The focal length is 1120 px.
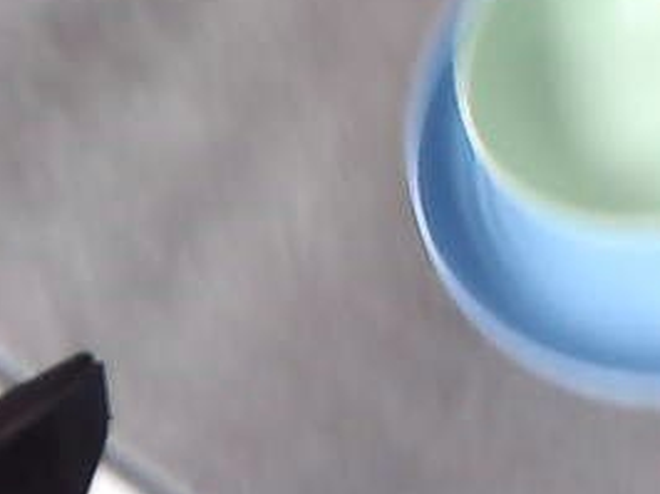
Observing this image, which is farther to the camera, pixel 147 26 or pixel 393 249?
pixel 147 26

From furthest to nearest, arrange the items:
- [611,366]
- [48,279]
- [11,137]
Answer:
[11,137], [48,279], [611,366]

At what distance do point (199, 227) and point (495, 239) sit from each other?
0.444ft

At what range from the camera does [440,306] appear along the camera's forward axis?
1.327 ft

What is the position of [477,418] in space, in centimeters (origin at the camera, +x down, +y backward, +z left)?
(5.8, -38.5, -5.0)

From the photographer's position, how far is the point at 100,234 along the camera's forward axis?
49.7 centimetres

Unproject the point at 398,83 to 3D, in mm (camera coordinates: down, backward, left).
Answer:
(-65, -442, -26)

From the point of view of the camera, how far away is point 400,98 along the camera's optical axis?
43.9 centimetres

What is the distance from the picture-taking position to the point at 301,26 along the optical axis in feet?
1.564

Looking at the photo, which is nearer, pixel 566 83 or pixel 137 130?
pixel 566 83

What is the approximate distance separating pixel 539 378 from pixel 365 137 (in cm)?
12.3

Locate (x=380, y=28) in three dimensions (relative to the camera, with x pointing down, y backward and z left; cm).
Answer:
(-8.9, -45.5, -2.0)

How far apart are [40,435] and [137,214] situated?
1.242ft

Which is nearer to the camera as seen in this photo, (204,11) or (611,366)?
(611,366)

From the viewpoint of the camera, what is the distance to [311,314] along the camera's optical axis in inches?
16.98

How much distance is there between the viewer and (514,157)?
1.160 ft

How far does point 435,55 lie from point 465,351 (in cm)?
11.0

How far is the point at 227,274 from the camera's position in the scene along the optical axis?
0.457 metres

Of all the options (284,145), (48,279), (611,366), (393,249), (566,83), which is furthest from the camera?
(48,279)

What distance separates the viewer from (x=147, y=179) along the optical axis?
0.494 m

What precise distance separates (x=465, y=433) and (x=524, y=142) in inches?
3.97

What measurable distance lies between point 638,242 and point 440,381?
0.085 metres

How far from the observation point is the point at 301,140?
1.504 ft
